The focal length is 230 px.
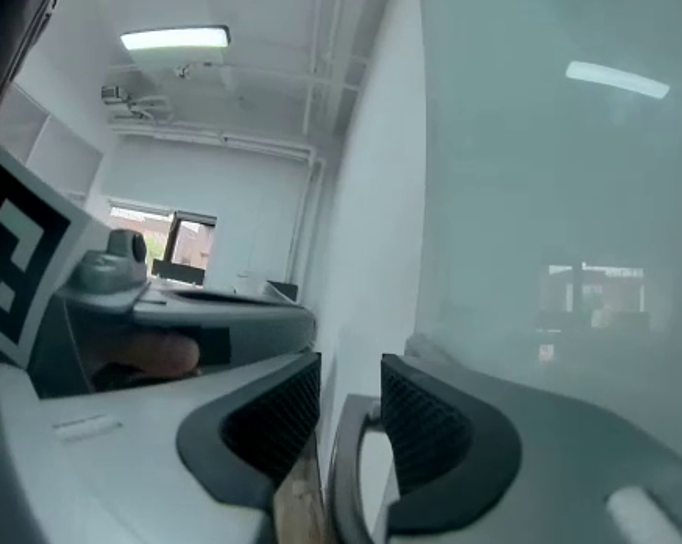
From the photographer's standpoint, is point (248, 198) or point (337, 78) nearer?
point (337, 78)

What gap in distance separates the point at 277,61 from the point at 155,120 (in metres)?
2.21

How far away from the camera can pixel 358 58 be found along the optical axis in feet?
6.80

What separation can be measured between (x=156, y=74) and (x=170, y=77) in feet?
0.86

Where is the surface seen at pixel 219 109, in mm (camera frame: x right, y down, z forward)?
(-2056, -2612, 3119)

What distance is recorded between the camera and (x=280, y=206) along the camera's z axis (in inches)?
134.08

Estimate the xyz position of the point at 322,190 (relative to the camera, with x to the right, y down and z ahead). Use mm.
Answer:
(-288, -1210, 3390)

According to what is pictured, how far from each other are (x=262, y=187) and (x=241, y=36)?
2.14 m

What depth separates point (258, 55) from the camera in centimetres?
228.7

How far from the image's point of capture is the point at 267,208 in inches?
132.89

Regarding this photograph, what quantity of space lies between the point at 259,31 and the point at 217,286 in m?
3.44

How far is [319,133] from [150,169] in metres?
2.88

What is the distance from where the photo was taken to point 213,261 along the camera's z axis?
3245mm

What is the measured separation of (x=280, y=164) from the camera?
11.195 ft

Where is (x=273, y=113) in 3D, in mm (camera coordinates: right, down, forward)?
(-1125, -2557, 3259)

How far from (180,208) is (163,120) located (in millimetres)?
1503

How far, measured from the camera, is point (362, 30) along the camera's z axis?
175.5cm

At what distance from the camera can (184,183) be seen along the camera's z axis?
3.17 meters

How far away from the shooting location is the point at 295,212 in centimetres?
343.9
